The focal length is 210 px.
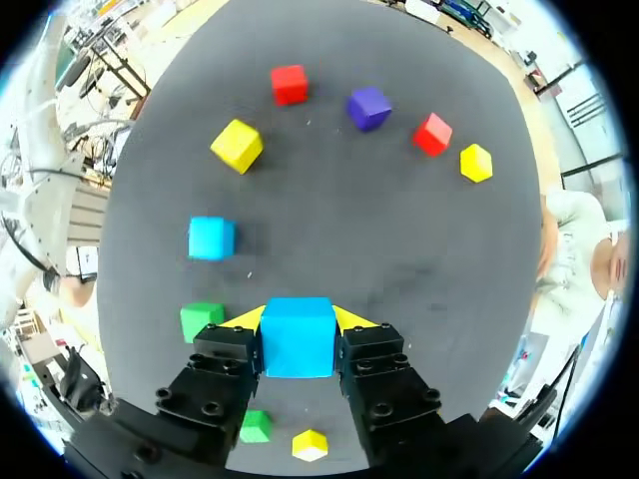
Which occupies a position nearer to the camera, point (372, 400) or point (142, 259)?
point (372, 400)

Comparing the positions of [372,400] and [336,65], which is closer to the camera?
[372,400]

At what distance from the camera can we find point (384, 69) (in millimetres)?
196

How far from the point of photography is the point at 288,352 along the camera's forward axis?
0.080m

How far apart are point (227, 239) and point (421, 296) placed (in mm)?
188

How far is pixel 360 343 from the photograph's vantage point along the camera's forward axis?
66 mm

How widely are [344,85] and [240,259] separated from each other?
0.216 m

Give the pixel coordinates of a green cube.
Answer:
(202, 320)

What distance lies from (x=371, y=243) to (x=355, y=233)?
0.059 feet

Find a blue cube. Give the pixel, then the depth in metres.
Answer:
[298,338], 0.080 metres

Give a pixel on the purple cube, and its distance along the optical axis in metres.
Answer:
(369,107), 0.160 metres

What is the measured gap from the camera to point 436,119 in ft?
0.537

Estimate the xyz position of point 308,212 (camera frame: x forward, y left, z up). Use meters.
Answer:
(0.183, -0.002, 0.018)

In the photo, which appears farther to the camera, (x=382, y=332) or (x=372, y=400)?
(x=382, y=332)

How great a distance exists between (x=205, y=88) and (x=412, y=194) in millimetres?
264

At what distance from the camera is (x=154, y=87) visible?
0.189 m

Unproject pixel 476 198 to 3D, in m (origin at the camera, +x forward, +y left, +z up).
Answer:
(0.188, -0.203, 0.041)

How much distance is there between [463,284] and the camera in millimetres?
181

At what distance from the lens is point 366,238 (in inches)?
7.19

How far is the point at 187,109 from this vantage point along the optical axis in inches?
7.37
